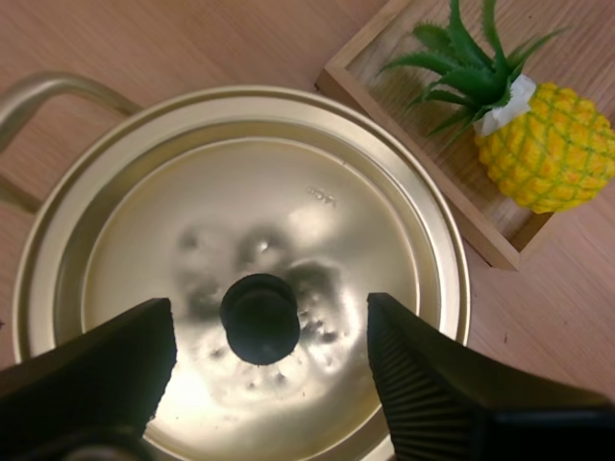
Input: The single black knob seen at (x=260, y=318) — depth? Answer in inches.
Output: 4.6 in
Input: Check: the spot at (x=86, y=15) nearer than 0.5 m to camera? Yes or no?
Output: yes
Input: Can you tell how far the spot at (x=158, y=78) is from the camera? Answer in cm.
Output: 20.6 cm
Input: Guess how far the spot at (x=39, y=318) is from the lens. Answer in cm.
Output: 13.2 cm
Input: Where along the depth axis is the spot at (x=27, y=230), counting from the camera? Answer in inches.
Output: 7.7 in
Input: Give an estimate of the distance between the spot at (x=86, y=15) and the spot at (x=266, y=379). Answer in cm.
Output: 20.9 cm
